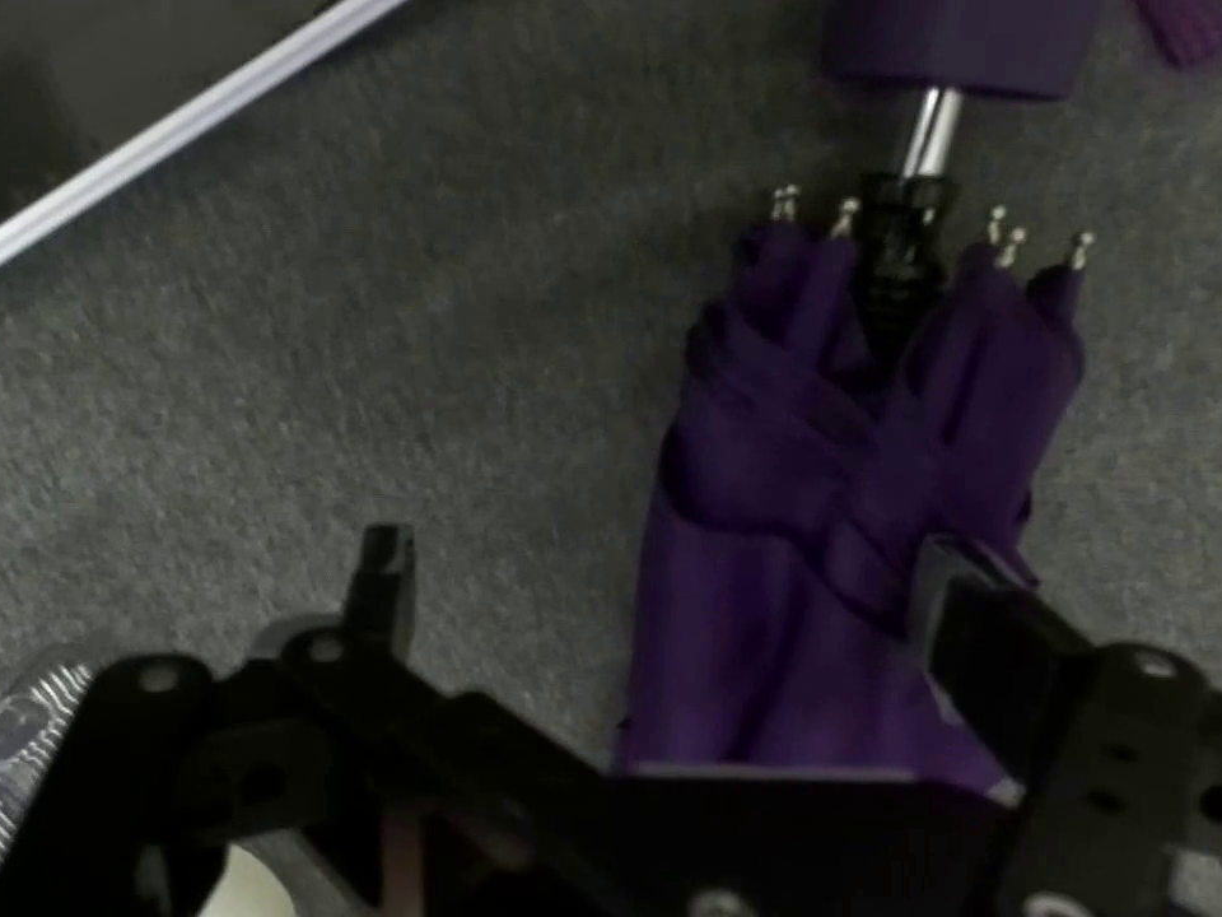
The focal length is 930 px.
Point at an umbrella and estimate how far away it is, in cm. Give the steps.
Location: (838, 456)
Edges: (659, 463), (1019, 534)
Size in pixels = sqrt((1019 - 659)**2 + (534 - 463)**2) = 367 px
Actual size ~ 6.2 cm
Depth = focal length * actual size / size in pixels = 930 * 6.2 / 367 = 15.7 cm
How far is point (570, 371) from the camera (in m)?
0.19
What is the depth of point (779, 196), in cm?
17.4
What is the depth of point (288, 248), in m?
0.18
